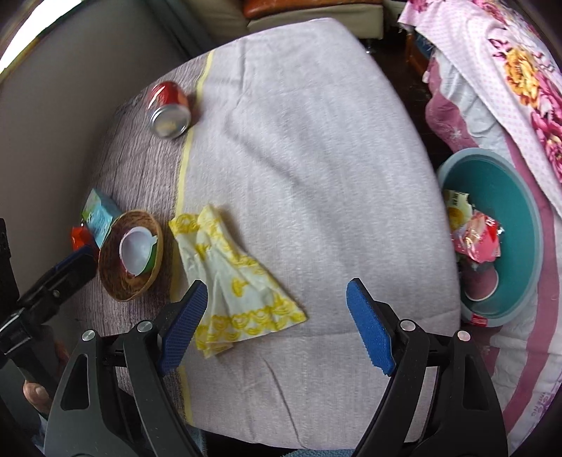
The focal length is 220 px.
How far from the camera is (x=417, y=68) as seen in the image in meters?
0.506

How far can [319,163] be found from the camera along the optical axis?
185 millimetres

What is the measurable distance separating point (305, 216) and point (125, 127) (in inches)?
16.37

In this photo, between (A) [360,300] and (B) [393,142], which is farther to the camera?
(B) [393,142]

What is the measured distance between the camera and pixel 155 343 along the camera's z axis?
2.56 inches

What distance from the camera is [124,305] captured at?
8.47 inches

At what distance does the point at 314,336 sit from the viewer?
0.493 ft

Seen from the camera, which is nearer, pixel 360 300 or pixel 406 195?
pixel 360 300

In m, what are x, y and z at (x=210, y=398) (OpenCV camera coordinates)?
(-0.065, 0.169, 0.156)

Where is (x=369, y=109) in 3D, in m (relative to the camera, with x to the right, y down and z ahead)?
(0.095, -0.122, 0.185)

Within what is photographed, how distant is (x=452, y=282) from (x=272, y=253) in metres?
0.155

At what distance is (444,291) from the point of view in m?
0.128

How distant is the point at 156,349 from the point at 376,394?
0.165m

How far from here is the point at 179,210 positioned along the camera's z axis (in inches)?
8.62

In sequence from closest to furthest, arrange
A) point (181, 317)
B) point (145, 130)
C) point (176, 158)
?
1. point (181, 317)
2. point (176, 158)
3. point (145, 130)

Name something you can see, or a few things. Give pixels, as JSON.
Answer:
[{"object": "bed", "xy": [509, 88]}]

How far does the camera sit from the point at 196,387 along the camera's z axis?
6.40 inches

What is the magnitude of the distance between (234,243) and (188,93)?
270 mm
